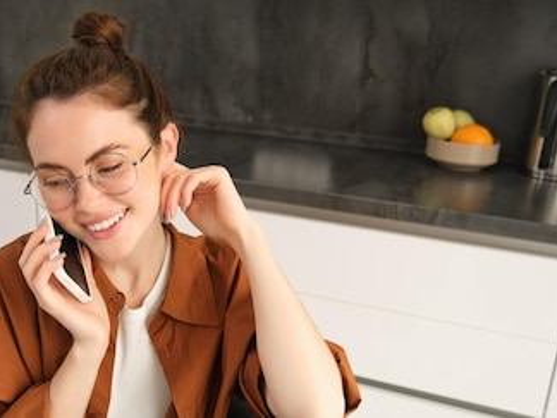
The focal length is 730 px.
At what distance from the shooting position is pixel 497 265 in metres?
1.47

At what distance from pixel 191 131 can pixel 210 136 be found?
0.09 metres

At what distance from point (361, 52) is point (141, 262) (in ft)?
3.76

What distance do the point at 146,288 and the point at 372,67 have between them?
115 centimetres

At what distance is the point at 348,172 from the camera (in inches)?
68.8

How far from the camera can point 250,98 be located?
2143 mm

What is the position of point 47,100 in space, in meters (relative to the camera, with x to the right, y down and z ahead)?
(-0.28, -0.13, 0.87)

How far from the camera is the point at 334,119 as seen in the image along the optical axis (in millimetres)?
2084

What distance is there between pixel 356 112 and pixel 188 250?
107 cm

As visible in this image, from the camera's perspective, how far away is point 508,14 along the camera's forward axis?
186 cm

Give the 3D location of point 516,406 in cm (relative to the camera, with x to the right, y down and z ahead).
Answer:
(49, 41, 155)

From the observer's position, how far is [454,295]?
1.51 meters

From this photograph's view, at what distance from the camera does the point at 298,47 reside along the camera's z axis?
205 cm

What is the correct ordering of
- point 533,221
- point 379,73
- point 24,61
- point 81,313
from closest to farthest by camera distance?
point 81,313 → point 533,221 → point 379,73 → point 24,61

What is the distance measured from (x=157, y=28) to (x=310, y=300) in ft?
3.38

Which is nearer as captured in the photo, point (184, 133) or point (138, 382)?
point (138, 382)

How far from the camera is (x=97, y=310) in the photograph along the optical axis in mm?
927

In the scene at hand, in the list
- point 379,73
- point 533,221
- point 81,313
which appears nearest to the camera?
point 81,313

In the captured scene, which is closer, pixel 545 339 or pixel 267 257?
pixel 267 257

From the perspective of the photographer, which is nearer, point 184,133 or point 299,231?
point 299,231

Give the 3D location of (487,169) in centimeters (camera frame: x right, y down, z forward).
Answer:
(51, -10, 185)

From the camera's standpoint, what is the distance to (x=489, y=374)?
60.7 inches

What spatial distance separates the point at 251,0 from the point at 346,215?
81 centimetres
